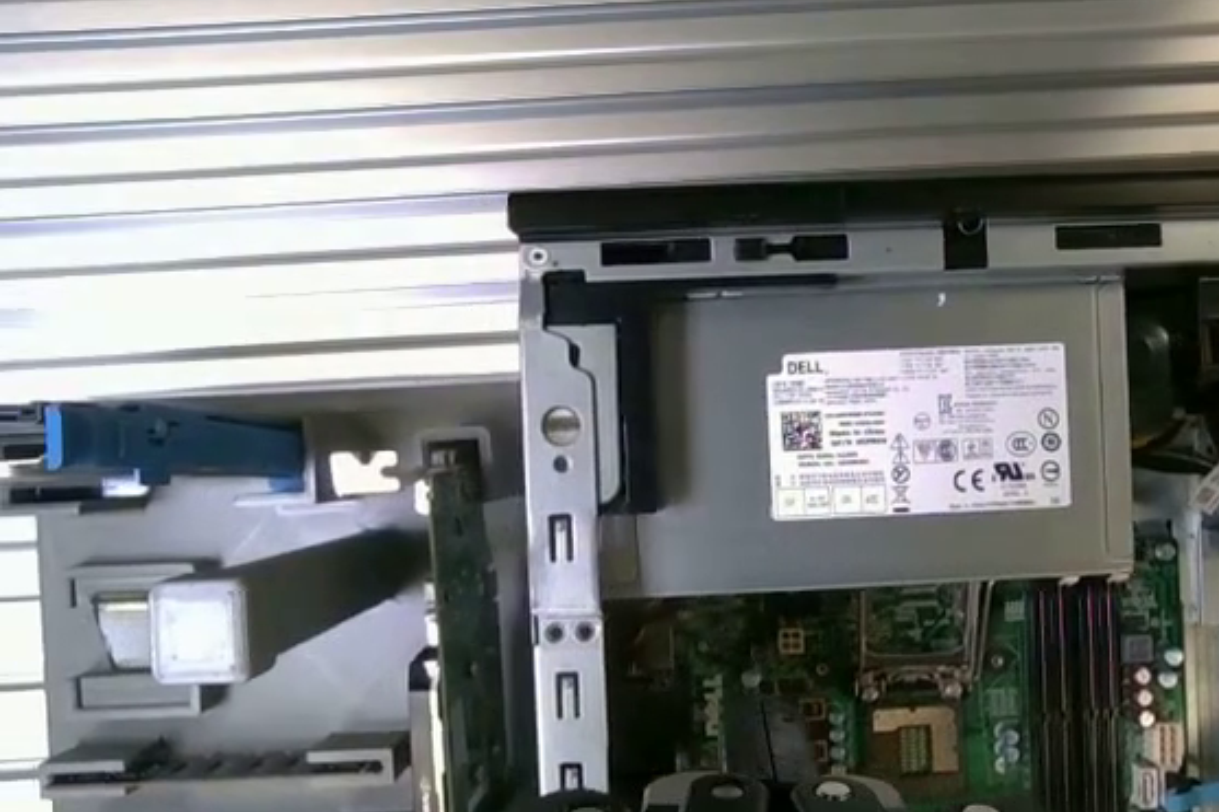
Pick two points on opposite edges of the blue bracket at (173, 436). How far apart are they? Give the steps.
True span: about 2.1 cm
Edges: (171, 475), (176, 407)
Span in pixels = sqrt((176 - 171)^2 + (475 - 407)^2) = 68 px
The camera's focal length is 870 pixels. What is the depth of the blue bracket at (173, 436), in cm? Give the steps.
Depth = focal length * true span / span in pixels = 870 * 2.1 / 68 = 26.9 cm
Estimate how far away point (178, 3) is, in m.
0.375
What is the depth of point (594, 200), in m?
0.209
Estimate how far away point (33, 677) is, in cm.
37.7
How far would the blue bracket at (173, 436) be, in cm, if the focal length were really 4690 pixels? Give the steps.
Depth = focal length * true span / span in pixels = 4690 * 2.1 / 68 = 144.8 cm
